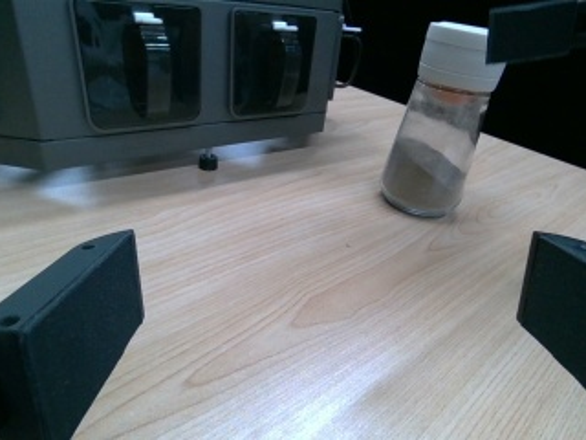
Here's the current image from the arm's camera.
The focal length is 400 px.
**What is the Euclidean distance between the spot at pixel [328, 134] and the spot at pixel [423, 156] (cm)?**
Roughly 19.6cm.

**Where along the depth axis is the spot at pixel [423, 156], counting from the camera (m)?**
The depth is 0.306m.

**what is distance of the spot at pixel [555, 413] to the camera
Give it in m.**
The camera is 0.179m from the spot at pixel [555, 413].

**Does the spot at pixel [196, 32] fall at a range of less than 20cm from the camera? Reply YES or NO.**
NO

